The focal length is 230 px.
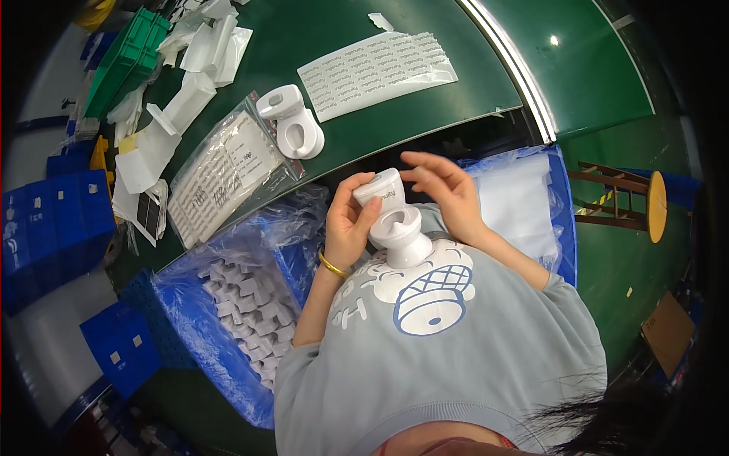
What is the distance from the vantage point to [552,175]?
687 mm

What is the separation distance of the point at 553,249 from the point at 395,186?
91.9 centimetres

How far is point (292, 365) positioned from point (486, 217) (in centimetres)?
91.0

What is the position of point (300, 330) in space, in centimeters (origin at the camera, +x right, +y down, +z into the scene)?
(-8.7, 15.2, 37.2)

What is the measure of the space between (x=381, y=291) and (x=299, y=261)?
0.263 m

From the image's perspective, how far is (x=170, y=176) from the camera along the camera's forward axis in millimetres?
401

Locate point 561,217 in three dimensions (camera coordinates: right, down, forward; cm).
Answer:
(89.8, -10.3, 69.2)

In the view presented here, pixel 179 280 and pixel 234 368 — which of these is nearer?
pixel 179 280

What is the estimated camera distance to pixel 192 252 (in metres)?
0.465

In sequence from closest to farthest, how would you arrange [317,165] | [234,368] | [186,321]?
[317,165]
[186,321]
[234,368]

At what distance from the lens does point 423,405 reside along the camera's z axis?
153 mm

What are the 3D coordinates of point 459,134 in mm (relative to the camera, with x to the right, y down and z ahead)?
(546, -541, 1001)

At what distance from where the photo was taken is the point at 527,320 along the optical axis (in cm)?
16.6

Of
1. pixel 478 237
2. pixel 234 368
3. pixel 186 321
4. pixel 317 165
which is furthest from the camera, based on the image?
pixel 234 368

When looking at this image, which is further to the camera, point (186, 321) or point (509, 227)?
point (509, 227)

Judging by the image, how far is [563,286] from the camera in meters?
0.253

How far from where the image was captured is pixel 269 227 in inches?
16.56

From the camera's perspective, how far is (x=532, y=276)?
0.269 metres

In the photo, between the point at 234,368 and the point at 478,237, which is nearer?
the point at 478,237

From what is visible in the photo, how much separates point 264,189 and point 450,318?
35.6 centimetres

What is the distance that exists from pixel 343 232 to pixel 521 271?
0.266m

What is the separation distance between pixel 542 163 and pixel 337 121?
90.7cm

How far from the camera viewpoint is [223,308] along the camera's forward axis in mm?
751
